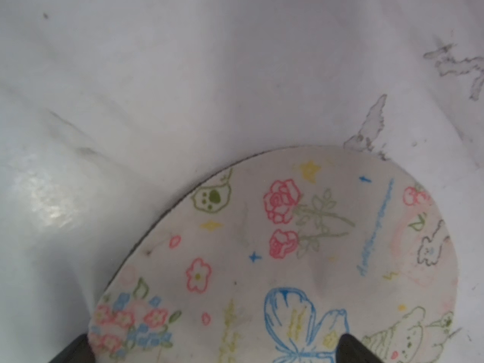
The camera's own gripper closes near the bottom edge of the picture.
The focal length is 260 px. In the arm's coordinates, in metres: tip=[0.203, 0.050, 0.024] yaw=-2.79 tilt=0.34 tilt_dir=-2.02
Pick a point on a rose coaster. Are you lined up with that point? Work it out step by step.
Rose coaster: at (305, 250)
Where the gripper would land: (217, 336)
Error right in the picture ≈ 0.038 m
Error up in the picture ≈ 0.030 m
Picture right, in the arm's axes = (cos(yaw), sin(yaw)) = (cos(-2.79), sin(-2.79)) = (-0.939, -0.344)
Picture up, in the arm's axes = (-sin(yaw), cos(yaw)) = (0.344, -0.939)
Move = error right * picture right + error up * picture up = 0.038 * (-0.939, -0.344) + 0.030 * (0.344, -0.939) = (-0.025, -0.041) m
Goal = tip + move = (0.203, 0.050) + (-0.025, -0.041) = (0.178, 0.009) m
Length of the move = sqrt((-0.025)^2 + (-0.041)^2) = 0.048 m
Lined up (within 0.02 m)? 0.048 >= 0.02, so no
